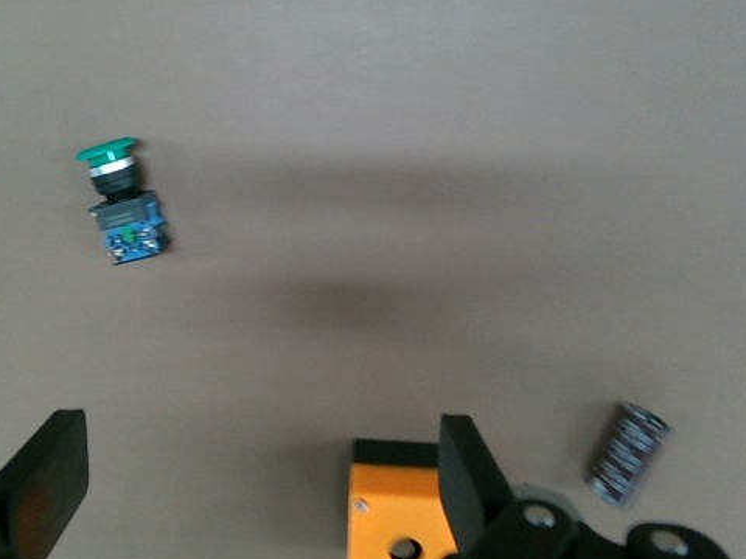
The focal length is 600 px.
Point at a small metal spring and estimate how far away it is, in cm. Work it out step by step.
Pixel: (625, 451)
Endpoints: (597, 496), (648, 411)
Size in pixels = √((648 - 597)² + (496 - 411)²) = 99 px
Physical size ≈ 6.8 cm
Distance from the camera = focal length × physical size / size in pixels = 600 × 6.8 / 99 = 41.2 cm
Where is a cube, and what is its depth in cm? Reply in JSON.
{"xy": [403, 520], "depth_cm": 37.3}
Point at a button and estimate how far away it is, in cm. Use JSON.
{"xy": [122, 205], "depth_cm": 38.3}
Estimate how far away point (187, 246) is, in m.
0.42
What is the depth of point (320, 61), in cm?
38.4
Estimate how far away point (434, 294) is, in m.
0.41
